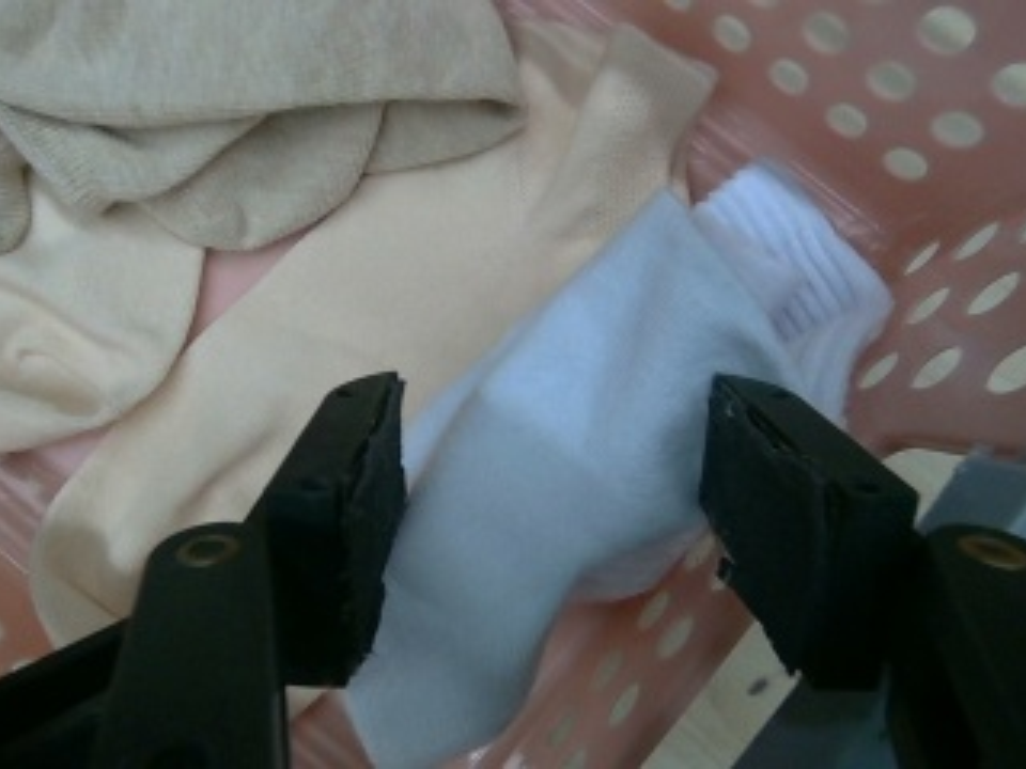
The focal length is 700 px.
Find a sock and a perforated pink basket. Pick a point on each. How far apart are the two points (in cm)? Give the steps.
Sock: at (456, 238), depth ≈ 16.0 cm
Perforated pink basket: at (966, 120), depth ≈ 12.2 cm
Gap in the image plane ≈ 9.3 cm
Depth gap = 16.0 - 12.2 = 3.8 cm
Distance = √(gap in the image plane² + depth gap²) = √(9.3² + 3.8²) = 10.0 cm
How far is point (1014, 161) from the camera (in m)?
0.121
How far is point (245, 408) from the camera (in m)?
0.157
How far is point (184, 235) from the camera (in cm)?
15.8
